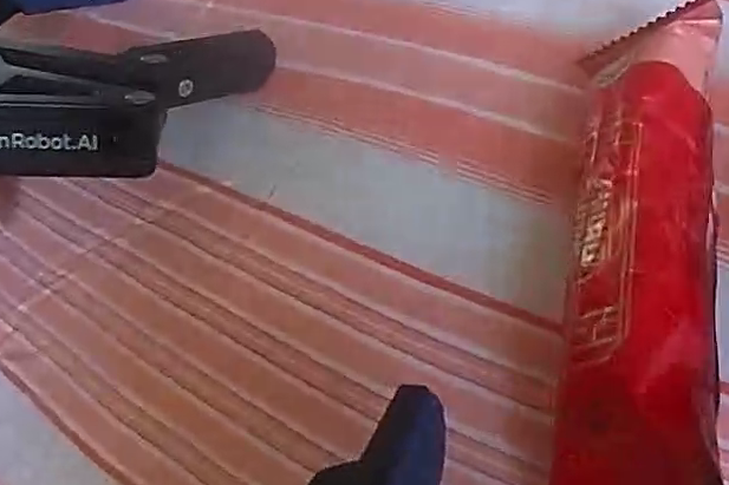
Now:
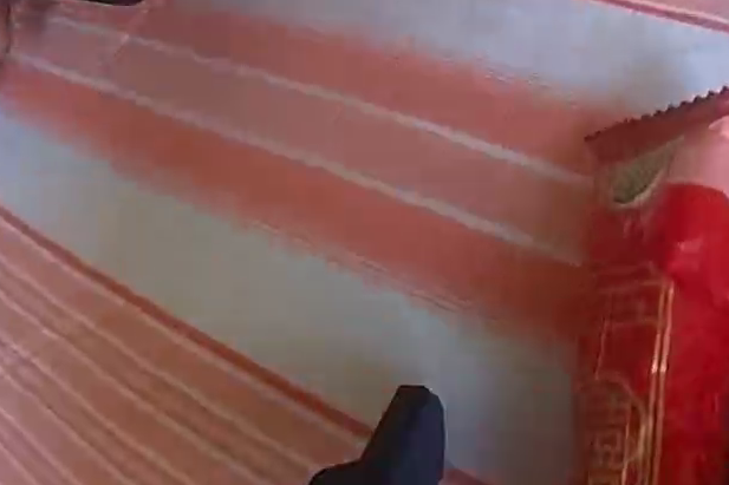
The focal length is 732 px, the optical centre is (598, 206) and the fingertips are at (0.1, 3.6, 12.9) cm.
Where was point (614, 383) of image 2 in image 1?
[599, 187]
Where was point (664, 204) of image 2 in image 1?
[632, 73]
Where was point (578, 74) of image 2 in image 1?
[580, 20]
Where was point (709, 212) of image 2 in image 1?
[666, 78]
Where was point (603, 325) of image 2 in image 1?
[589, 160]
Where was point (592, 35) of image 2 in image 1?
out of view
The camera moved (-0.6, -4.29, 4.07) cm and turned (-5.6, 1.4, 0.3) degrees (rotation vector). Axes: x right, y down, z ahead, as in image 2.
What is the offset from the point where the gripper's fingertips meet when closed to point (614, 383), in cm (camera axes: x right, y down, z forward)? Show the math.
In image 1: (599, 187)
Lens distortion: small
Without the rotation = (599, 187) rotated by (5.6, -1.4, -0.3) degrees = (581, 115)
Disparity in y = 115 - 383 = -268 px
Pixels from centre = 115 - 206 = -91 px
Depth = (focal length * move down - pixels from centre * move ahead) / disparity = (732 * (-4.29) - (-91) * 4.07) / (-268) = (-3140.28 - (-370.37)) / (-268) = -2769.91 / (-268) = 10.3 cm
Right of the camera = (x - centre x) * depth / focal length = (614 - 598) * 10.3 / 732 = 0.2 cm
Down from the camera = (y - centre y) * depth / focal length = (383 - 206) * 10.3 / 732 = 2.5 cm
Offset = (right, down, depth) - fingertips = (0.2, 2.5, 10.3) - (0.1, 3.6, 12.9) = (0.1, -1.1, -2.6) cm
Would the fingertips close on that exact spot? maybe
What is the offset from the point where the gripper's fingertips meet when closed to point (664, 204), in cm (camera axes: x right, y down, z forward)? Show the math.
In image 1: (632, 73)
Lens distortion: small
Without the rotation = (632, 73) rotated by (5.6, -1.4, -0.3) degrees = (614, -2)
Disparity in y = -2 - 204 = -206 px
Pixels from centre = -2 - 206 = -208 px
Depth = (focal length * move down - pixels from centre * move ahead) / disparity = (732 * (-4.29) - (-208) * 4.07) / (-206) = (-3140.28 - (-846.56)) / (-206) = -2293.72 / (-206) = 11.1 cm
Right of the camera = (x - centre x) * depth / focal length = (664 - 598) * 11.1 / 732 = 1.0 cm
Down from the camera = (y - centre y) * depth / focal length = (204 - 206) * 11.1 / 732 = 0.0 cm
Offset = (right, down, depth) - fingertips = (1.0, 0.0, 11.1) - (0.1, 3.6, 12.9) = (0.9, -3.6, -1.8) cm
Would the fingertips close on that exact spot? no
